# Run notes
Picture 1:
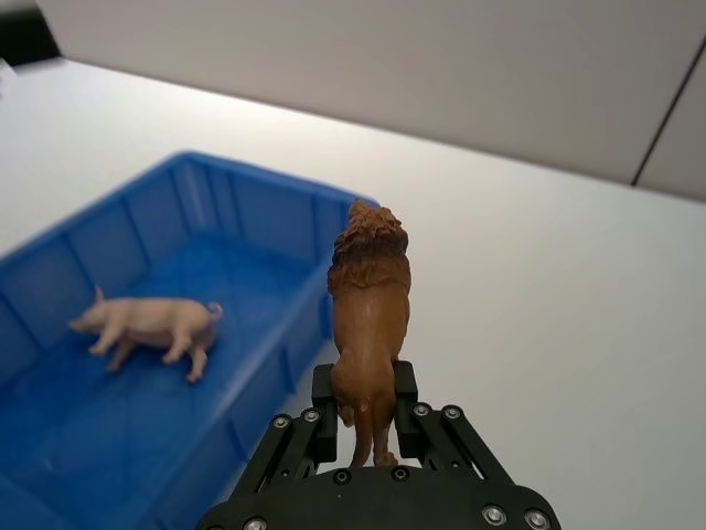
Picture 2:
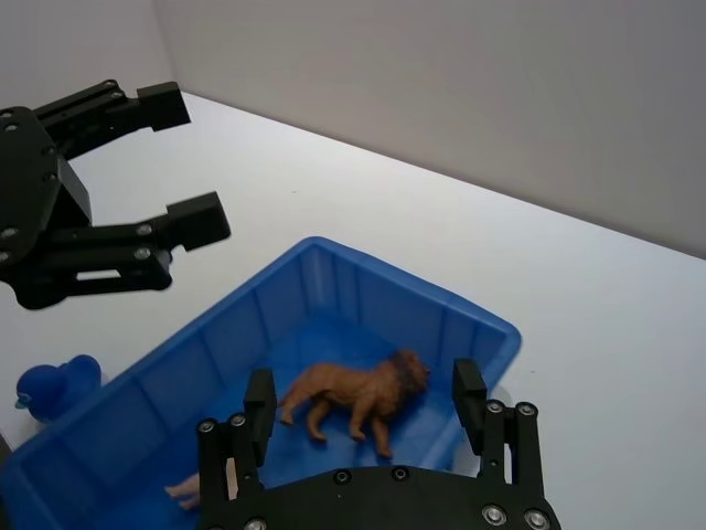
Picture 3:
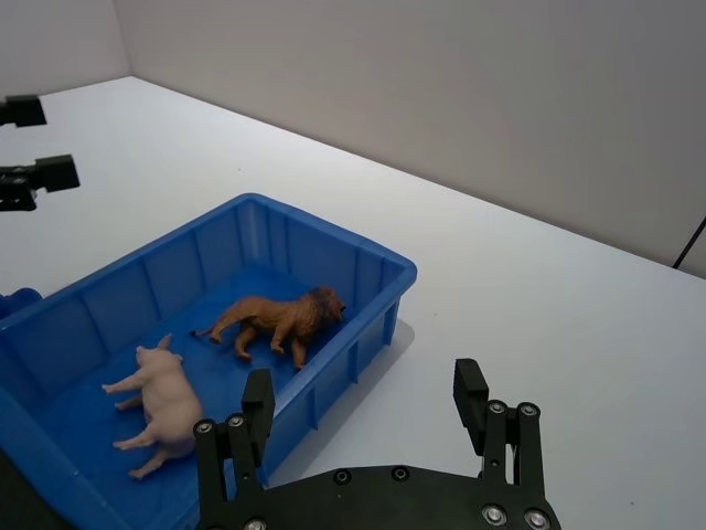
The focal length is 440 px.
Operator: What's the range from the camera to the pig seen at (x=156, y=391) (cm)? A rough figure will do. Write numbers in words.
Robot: Twenty-seven centimetres.
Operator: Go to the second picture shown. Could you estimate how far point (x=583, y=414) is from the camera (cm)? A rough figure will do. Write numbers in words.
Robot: Thirty centimetres.
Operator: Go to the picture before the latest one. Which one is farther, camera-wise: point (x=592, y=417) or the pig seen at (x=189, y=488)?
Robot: Point (x=592, y=417).
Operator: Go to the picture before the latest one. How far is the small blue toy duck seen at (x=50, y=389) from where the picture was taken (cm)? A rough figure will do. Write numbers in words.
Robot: Thirty centimetres.
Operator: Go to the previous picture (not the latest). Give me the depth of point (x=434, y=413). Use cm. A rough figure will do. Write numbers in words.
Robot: Thirty centimetres.
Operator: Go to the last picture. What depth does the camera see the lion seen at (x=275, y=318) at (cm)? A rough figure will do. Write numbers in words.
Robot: Thirty-three centimetres.
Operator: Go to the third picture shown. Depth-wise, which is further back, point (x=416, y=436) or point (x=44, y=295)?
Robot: Point (x=44, y=295).
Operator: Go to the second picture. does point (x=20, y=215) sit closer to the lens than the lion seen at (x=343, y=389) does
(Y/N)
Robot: Y.
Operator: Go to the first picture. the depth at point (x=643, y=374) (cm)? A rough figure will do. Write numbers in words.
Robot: Twenty-eight centimetres.
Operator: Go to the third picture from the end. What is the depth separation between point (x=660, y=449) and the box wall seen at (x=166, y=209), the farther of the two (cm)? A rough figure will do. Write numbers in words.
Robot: Ten centimetres.
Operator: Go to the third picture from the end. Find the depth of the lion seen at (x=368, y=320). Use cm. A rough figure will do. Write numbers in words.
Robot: Sixteen centimetres.
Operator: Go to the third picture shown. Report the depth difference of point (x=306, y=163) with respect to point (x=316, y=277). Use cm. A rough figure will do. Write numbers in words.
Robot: Twenty-one centimetres.
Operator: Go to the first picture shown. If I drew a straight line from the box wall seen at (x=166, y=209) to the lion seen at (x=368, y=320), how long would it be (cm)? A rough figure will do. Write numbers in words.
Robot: Twenty-five centimetres.
